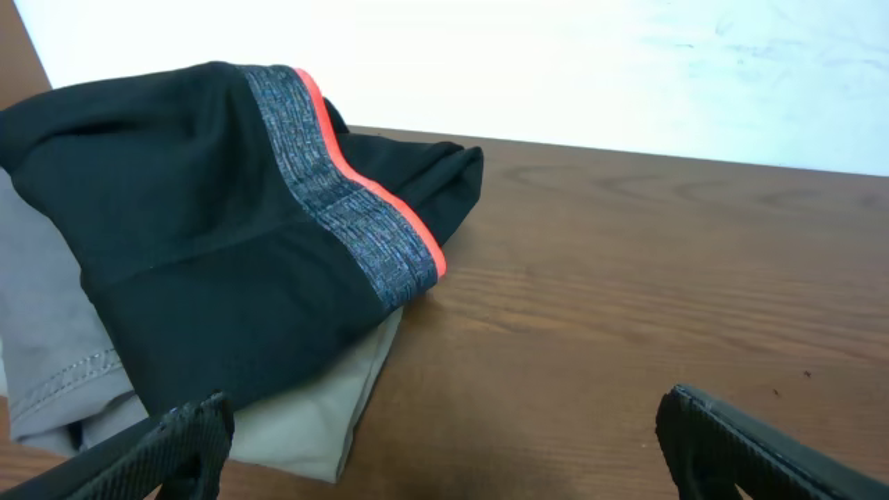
the waistband @ 347,209 ahead of fingertips along the gripper's axis: 5.9 inches.
the waistband @ 347,209 lateral offset relative to the gripper: 2.0 inches to the left.
the leggings @ 195,250 depth: 7.7 inches.
